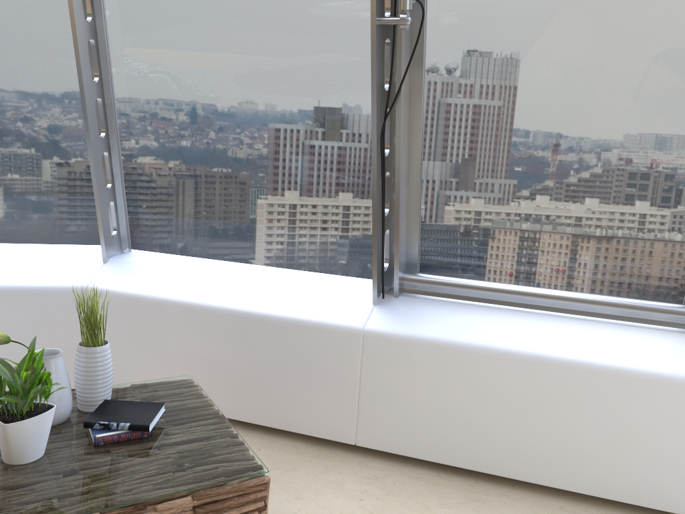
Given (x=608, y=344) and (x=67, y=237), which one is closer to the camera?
(x=608, y=344)

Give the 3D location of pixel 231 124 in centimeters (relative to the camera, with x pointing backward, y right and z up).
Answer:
(-310, -58, 69)

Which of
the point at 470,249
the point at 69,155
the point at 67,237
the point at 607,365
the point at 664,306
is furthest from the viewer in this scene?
the point at 67,237

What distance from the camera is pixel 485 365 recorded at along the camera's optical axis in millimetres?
2573

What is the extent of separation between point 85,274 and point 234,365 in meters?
1.04

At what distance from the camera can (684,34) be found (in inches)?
90.9

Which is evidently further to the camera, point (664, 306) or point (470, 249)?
point (470, 249)

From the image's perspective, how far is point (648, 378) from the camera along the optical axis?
93.6 inches

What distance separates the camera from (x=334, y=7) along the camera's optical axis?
8.80ft

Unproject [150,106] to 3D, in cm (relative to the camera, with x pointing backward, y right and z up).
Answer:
(-320, -104, 81)

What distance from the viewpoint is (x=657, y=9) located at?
7.55 ft

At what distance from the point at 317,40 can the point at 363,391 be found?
165 centimetres

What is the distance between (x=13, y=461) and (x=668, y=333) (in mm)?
2568

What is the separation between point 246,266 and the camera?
3451 millimetres

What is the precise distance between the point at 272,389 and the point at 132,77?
1.80 metres

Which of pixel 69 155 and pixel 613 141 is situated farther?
pixel 69 155

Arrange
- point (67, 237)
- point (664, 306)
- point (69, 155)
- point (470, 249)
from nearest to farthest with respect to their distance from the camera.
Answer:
point (664, 306)
point (470, 249)
point (69, 155)
point (67, 237)

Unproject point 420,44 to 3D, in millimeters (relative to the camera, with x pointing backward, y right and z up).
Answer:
(-2593, 341, 928)

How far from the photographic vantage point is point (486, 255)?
295cm

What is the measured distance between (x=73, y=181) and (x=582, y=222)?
2774mm

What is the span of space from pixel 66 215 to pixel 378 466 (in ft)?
7.60

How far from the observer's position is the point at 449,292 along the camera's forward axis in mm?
2915

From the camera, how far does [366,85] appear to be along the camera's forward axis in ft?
9.13
